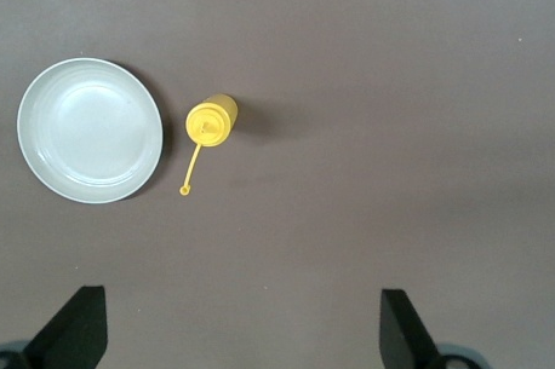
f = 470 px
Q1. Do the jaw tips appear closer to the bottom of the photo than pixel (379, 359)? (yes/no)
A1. No.

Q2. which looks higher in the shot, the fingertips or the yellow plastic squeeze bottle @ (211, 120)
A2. In the shot, the yellow plastic squeeze bottle @ (211, 120) appears higher than the fingertips.

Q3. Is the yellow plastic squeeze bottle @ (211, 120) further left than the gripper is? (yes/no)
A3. yes

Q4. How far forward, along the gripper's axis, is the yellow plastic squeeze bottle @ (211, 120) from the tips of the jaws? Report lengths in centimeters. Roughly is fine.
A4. 33 cm ahead.

